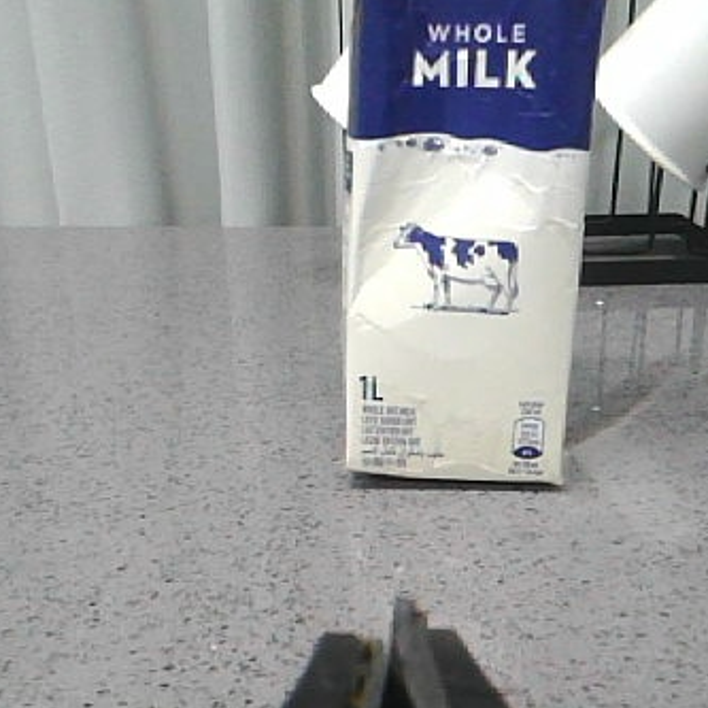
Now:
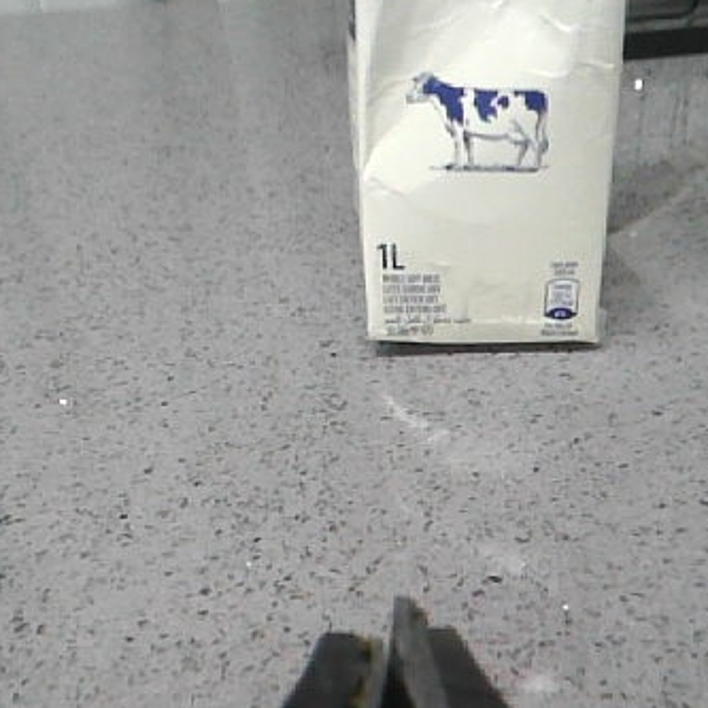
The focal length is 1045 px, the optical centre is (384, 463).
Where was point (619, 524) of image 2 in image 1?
[582, 627]
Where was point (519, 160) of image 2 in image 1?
[492, 303]
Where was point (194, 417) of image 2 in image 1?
[171, 528]
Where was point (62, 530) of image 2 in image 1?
[30, 613]
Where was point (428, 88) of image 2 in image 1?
[413, 236]
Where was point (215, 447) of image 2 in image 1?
[190, 552]
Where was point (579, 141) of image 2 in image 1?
[546, 289]
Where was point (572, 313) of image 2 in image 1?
[539, 453]
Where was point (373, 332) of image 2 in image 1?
[349, 462]
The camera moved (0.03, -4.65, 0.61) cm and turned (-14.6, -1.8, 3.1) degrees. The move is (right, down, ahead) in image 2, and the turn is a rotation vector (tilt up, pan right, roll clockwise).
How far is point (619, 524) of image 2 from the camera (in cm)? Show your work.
Same point in image 1: (582, 627)
Lens distortion: small
Without the rotation = (582, 627) rotated by (14.6, 1.8, -3.1) degrees = (616, 347)
Shift in y = 347 - 524 = -177 px
Pixels from centre = 347 - 463 = -116 px
Depth = (focal length * move down - pixels from centre * move ahead) / shift = (1045 * (-4.65) - (-116) * 0.61) / (-177) = (-4859.25 - (-70.76)) / (-177) = -4788.49 / (-177) = 27.1 cm
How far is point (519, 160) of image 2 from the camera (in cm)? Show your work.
Same point in image 1: (492, 303)
Lens distortion: small
Without the rotation = (492, 303) rotated by (14.6, 1.8, -3.1) degrees = (518, 4)
Shift in y = 4 - 160 = -156 px
Pixels from centre = 4 - 463 = -459 px
Depth = (focal length * move down - pixels from centre * move ahead) / shift = (1045 * (-4.65) - (-459) * 0.61) / (-156) = (-4859.25 - (-279.99)) / (-156) = -4579.26 / (-156) = 29.4 cm
